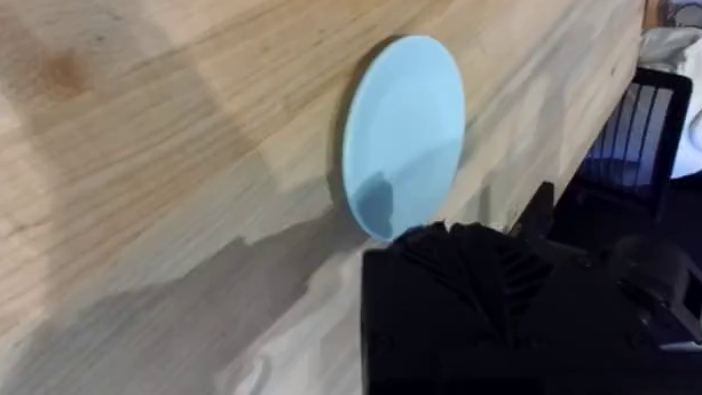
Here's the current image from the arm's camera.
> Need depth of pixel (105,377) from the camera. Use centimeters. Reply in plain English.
Pixel (105,377) lies at roughly 14.3 cm from the camera.
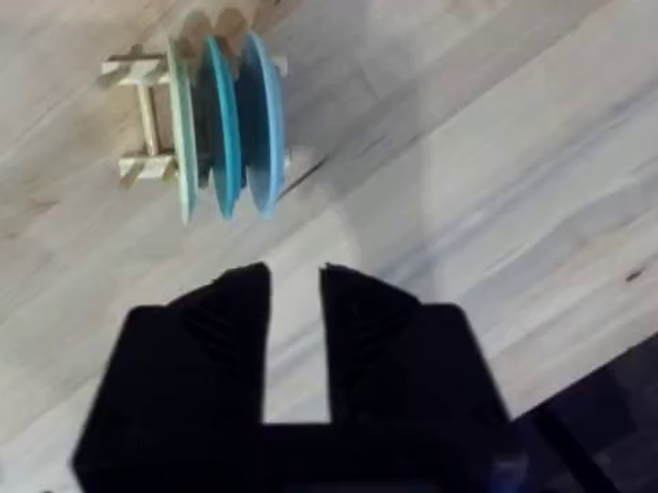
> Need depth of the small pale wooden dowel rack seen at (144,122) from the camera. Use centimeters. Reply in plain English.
The small pale wooden dowel rack seen at (144,122) lies at roughly 35.1 cm from the camera.
